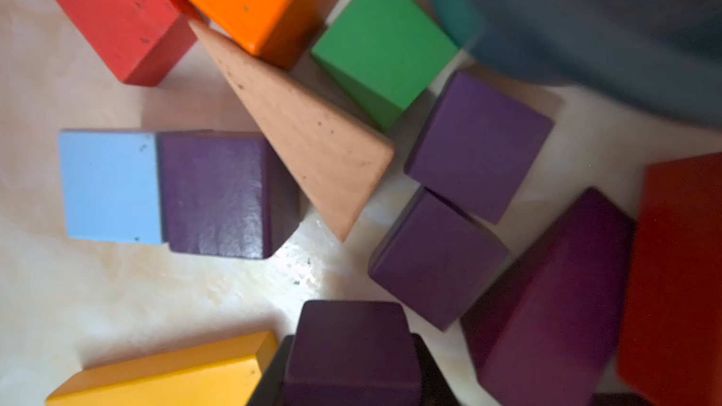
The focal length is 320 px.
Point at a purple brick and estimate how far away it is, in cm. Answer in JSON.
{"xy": [483, 137], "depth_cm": 8.6}
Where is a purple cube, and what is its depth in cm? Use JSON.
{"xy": [439, 256], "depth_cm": 9.3}
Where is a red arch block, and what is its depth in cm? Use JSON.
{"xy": [709, 361], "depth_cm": 6.7}
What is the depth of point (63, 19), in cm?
11.3
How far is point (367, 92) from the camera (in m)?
0.088
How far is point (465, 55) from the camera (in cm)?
9.7
